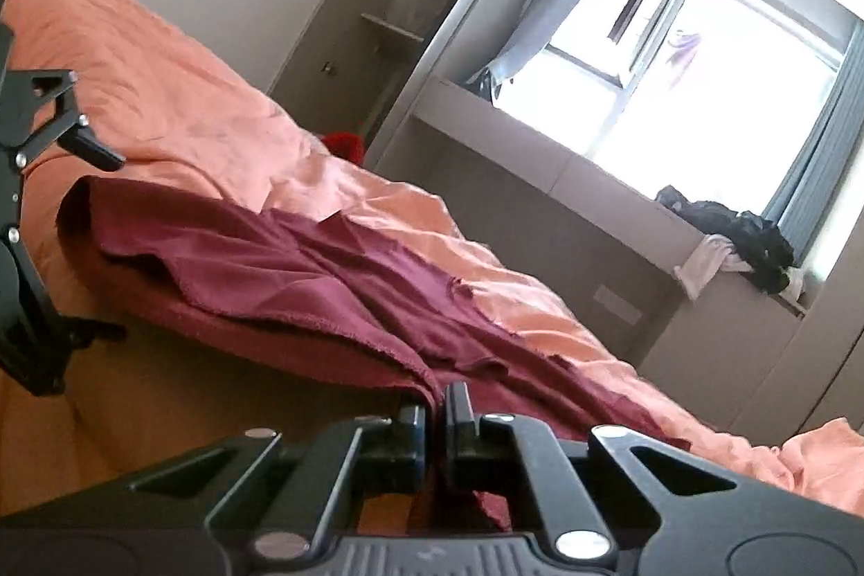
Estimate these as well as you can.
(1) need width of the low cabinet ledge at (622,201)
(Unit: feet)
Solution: 0.7 feet
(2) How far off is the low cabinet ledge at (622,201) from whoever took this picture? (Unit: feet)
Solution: 6.2 feet
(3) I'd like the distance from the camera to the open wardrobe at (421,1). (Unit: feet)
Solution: 7.5 feet
